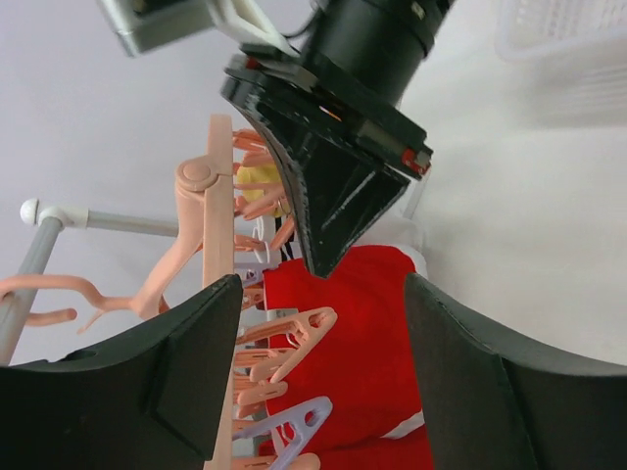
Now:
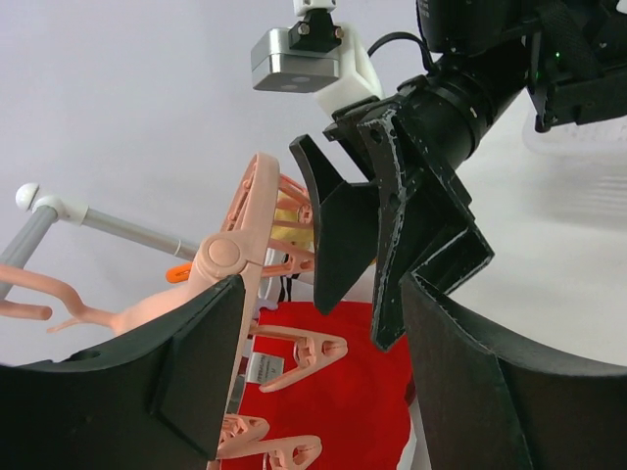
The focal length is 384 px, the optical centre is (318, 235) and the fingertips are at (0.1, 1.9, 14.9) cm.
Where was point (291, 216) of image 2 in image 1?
[265, 176]
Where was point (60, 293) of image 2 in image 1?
[79, 287]
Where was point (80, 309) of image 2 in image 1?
[100, 300]
